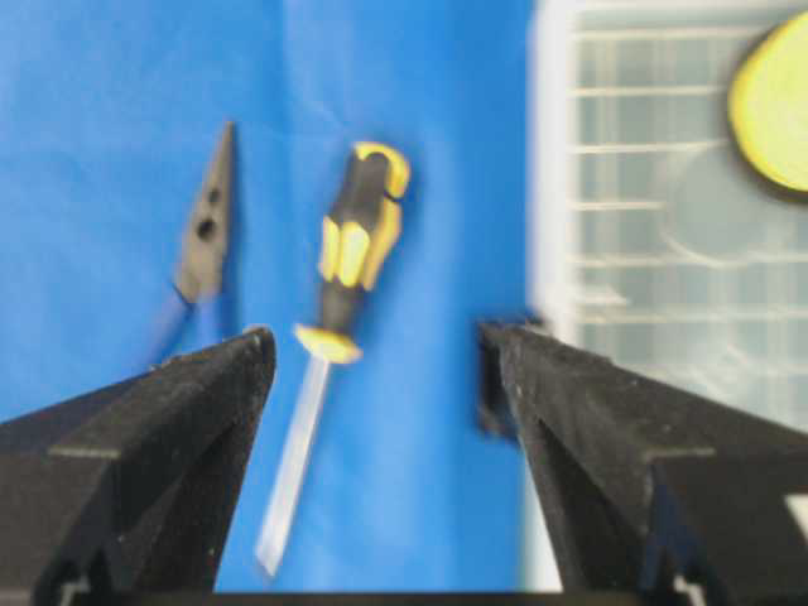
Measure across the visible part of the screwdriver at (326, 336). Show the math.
Actual size ≈ 17.7 cm
Endpoints: (257, 556), (386, 146)
Size in pixels = √((386 - 257)² + (556 - 146)²) = 430 px
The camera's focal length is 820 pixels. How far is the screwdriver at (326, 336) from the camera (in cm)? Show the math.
Depth = focal length · actual size / size in pixels = 820 · 17.7 / 430 = 33.8 cm
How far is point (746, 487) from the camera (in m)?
0.08
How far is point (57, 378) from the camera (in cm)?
35.0
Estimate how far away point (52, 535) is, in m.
0.08
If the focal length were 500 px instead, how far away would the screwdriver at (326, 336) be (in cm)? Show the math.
Depth = focal length · actual size / size in pixels = 500 · 17.7 / 430 = 20.6 cm
